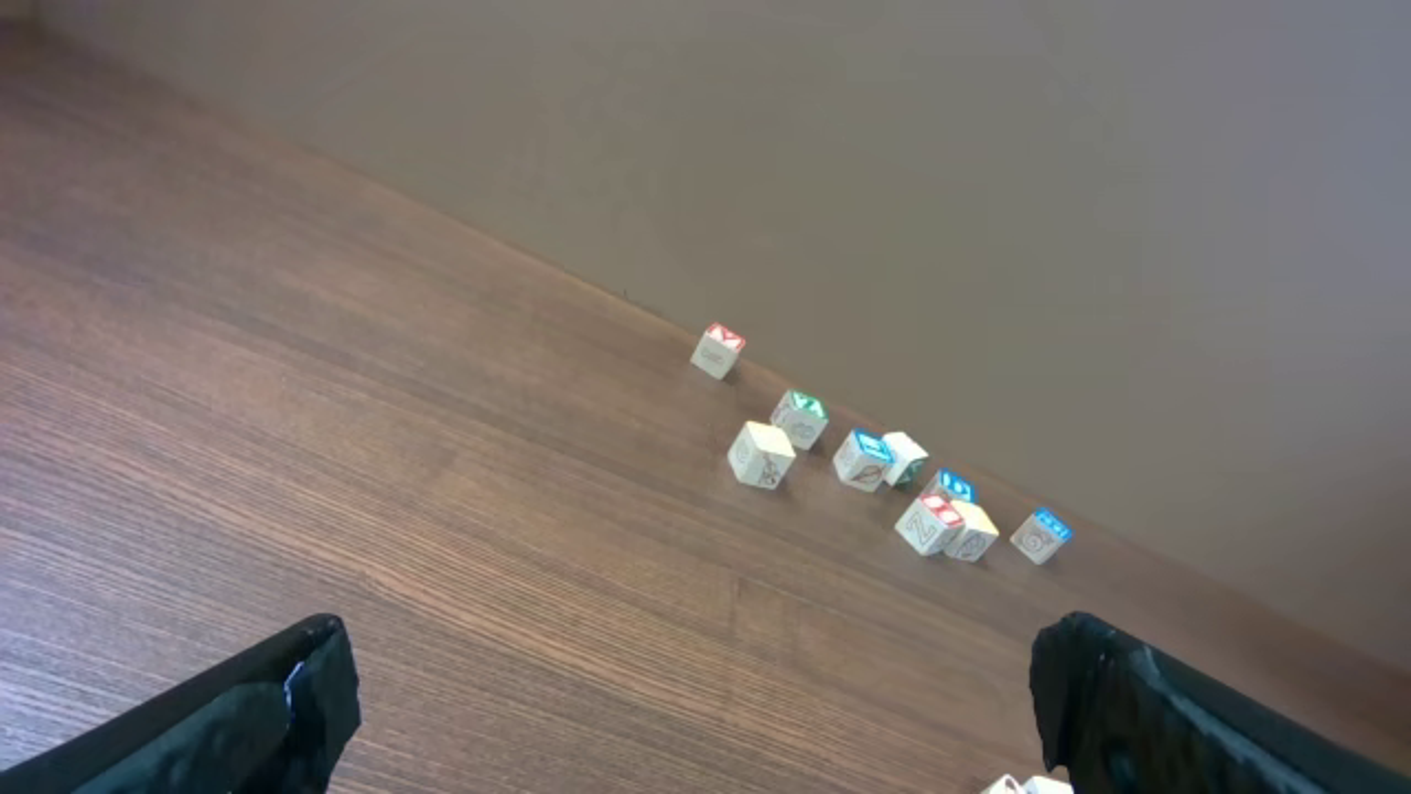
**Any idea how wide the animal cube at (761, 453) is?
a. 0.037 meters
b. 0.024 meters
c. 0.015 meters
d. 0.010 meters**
a

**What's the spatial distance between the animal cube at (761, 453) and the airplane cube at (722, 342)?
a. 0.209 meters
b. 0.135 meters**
b

